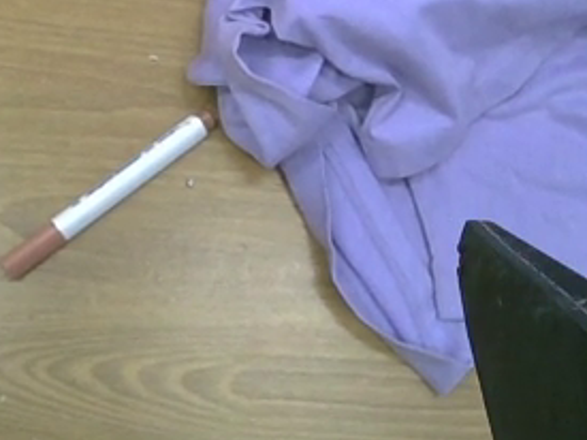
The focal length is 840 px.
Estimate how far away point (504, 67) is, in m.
0.433
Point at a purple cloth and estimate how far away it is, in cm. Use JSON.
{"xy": [464, 30], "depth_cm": 40.1}
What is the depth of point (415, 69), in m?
0.390
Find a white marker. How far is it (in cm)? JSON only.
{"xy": [65, 225], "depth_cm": 39.5}
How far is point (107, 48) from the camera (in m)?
0.432
